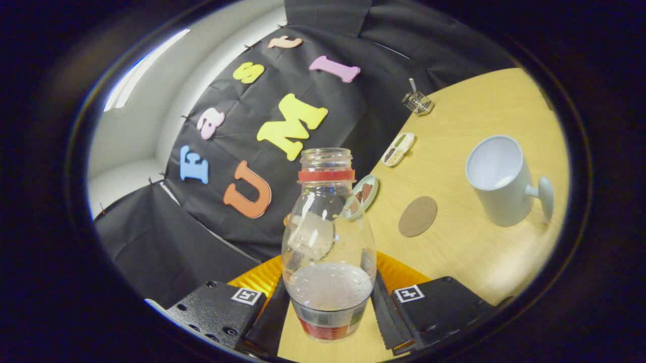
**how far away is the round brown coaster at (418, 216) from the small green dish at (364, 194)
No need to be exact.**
287 mm

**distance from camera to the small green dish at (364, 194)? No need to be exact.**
559 mm

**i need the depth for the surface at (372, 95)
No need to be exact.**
729 mm

